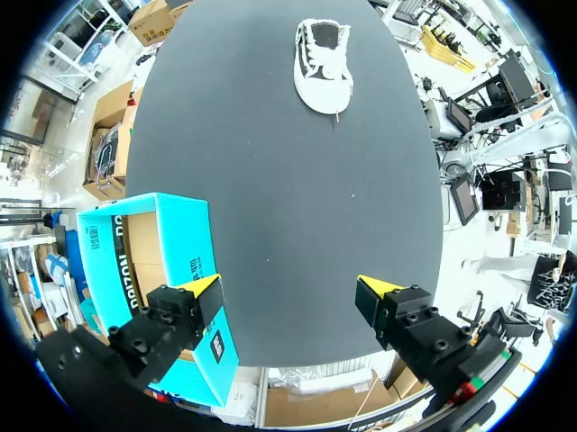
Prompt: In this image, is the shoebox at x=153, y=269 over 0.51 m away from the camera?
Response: No.

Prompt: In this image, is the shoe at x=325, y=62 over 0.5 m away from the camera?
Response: No.

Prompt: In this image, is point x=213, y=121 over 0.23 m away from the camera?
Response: Yes.

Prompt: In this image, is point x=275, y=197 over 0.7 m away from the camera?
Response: No.

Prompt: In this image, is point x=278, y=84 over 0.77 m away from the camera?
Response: No.

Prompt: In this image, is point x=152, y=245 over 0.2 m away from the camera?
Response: Yes.

